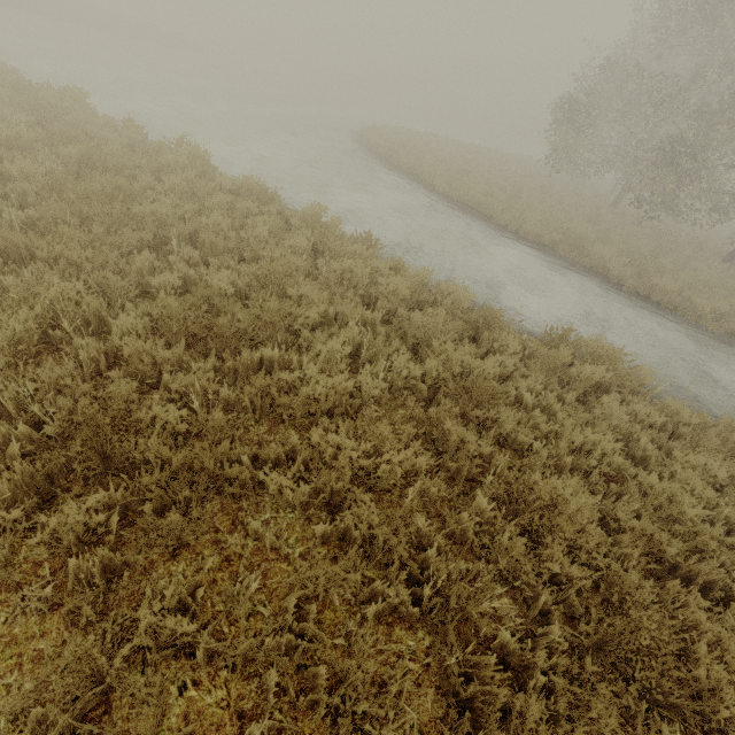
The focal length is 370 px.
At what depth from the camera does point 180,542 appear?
2.88m

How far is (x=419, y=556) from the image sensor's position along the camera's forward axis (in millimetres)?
3152

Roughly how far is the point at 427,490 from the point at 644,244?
17.8 metres

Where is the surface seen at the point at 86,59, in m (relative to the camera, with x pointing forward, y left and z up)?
(20.17, 15.41, 16.93)

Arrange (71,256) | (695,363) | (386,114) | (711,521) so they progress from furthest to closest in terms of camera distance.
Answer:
(386,114) > (695,363) > (71,256) > (711,521)

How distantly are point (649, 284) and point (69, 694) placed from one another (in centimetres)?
1455

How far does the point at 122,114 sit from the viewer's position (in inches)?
502

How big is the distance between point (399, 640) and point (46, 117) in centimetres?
1243

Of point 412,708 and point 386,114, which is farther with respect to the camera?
point 386,114

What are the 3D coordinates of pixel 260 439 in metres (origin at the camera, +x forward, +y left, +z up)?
(3.79, 1.11, -0.74)

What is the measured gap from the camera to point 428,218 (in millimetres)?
12438

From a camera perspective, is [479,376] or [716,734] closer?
[716,734]

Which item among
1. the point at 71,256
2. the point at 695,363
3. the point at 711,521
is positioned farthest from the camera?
the point at 695,363

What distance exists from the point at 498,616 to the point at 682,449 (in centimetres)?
389

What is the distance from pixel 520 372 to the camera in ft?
18.9

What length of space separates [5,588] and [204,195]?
6894 mm

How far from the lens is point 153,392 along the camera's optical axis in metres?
3.81

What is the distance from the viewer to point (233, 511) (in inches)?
126

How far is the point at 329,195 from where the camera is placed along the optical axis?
38.3 ft

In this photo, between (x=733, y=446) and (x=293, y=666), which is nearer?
(x=293, y=666)

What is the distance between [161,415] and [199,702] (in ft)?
6.76

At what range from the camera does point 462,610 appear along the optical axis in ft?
9.59
